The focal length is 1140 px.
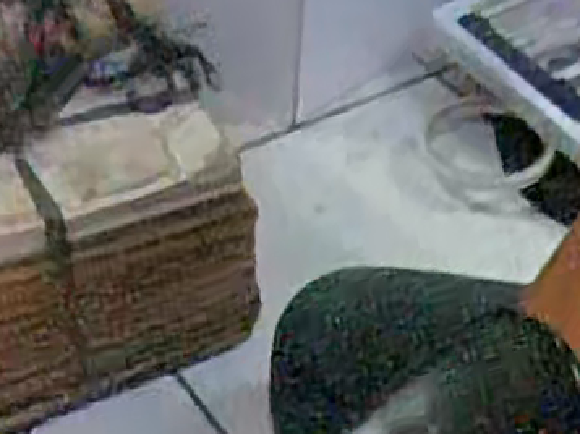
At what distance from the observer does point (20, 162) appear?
0.520 metres

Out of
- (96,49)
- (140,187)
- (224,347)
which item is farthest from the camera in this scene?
(224,347)

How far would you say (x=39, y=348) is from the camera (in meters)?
0.557

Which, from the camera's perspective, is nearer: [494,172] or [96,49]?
[96,49]

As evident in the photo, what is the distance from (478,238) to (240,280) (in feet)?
0.648

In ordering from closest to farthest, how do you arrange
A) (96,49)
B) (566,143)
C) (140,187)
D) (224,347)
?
(140,187)
(96,49)
(224,347)
(566,143)

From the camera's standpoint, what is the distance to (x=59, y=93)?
55.2cm

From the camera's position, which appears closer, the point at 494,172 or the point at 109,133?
the point at 109,133

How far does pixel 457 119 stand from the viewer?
0.753 metres

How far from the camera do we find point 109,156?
53.4 cm

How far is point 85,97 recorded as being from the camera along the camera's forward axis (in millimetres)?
554

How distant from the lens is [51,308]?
0.542 m

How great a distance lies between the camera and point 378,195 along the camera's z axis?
2.354 feet

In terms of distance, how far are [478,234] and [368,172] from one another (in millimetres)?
81

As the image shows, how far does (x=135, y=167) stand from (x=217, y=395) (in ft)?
0.499

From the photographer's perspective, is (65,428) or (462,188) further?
(462,188)

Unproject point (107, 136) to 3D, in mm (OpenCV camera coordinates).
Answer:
(-85, -37, 543)

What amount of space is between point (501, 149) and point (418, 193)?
0.060 m

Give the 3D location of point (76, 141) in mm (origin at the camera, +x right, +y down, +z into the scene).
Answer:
(-98, -34, 540)

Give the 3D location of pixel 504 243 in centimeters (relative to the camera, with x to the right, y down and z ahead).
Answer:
(13.8, 1.7, 72.7)

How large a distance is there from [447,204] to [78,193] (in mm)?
278

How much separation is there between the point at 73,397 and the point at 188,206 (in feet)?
0.423

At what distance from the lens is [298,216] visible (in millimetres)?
711
